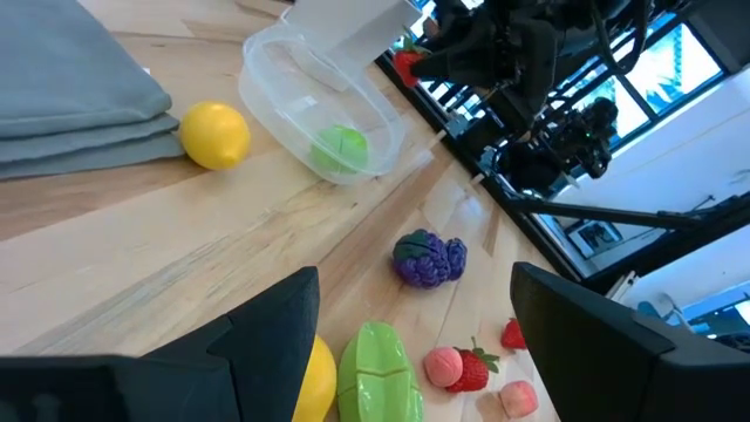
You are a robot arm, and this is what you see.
What's the depth to the yellow toy lemon at pixel (215, 133)? In centimetres, please.
24.0 centimeters
What's the depth to the red strawberry at pixel (481, 363)? In centimetres, please.
30.8 centimeters
Should you shift left or right to be lined up with the yellow toy lemon at pixel (215, 133)?
left
